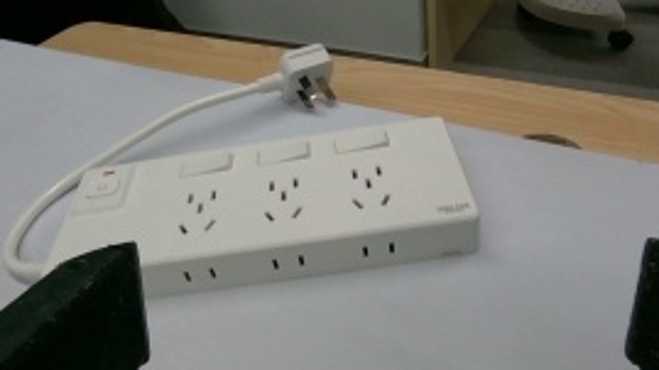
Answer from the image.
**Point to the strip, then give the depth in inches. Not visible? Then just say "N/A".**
column 280, row 219, 10.2 in

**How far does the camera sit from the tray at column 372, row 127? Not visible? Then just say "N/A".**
N/A

